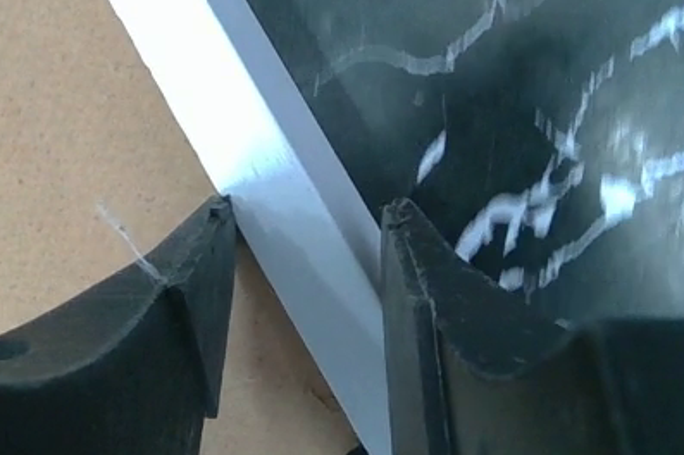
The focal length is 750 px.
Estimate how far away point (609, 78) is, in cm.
15.4
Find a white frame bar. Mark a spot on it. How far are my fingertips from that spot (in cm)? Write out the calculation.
Where the fingertips would meet: pixel (306, 213), depth: about 14.9 cm
White frame bar: pixel (310, 230), depth: about 15.3 cm
Ahead = object depth - fingertip depth = 15.3 - 14.9 = 0.4 cm
Right of the fingertips: about 0.1 cm
Down from the fingertips: about 0.4 cm
Total distance = sqrt(ahead^2 + right^2 + down^2) = sqrt(0.4^2 + 0.1^2 + 0.4^2) = 0.6 cm
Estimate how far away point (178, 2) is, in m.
0.156
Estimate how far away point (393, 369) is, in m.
0.128
